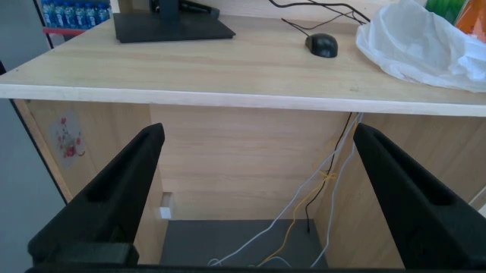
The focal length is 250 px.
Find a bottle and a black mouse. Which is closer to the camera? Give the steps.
Bottle: pixel (80, 11), depth ~ 150.8 cm
Black mouse: pixel (321, 42), depth ~ 46.1 cm
Depths: 46.1 < 150.8
Answer: black mouse
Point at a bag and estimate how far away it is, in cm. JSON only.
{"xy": [408, 41], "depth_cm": 38.7}
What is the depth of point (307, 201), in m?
1.180
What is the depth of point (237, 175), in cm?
107.0
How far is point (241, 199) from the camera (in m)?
1.177
